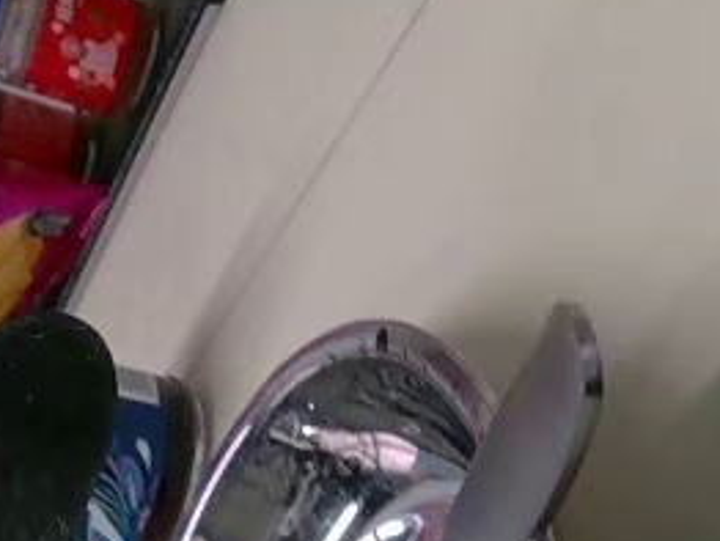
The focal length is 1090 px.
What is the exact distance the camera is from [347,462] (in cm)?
18.7

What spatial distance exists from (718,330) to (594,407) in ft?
0.121

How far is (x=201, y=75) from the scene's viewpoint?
425 mm

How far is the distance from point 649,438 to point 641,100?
5.2 centimetres

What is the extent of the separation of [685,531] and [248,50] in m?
0.285

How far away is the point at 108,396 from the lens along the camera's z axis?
0.328 ft

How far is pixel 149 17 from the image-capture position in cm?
51.5

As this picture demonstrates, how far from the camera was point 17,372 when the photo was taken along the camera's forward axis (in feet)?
0.286

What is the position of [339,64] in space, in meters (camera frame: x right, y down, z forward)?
(-0.005, -0.054, 0.289)

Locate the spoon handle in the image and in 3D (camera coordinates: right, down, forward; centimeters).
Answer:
(523, 457), at (1.7, 1.9, 11.1)

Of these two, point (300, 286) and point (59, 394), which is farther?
point (300, 286)

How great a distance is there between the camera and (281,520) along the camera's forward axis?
0.675 feet

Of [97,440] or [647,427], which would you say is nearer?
[97,440]

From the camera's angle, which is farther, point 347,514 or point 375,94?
point 375,94

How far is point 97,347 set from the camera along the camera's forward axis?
98 millimetres

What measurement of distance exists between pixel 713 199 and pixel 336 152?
0.146 meters

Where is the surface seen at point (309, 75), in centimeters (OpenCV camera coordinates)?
(-1.4, -5.5, 30.8)

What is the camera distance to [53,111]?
1.886 ft
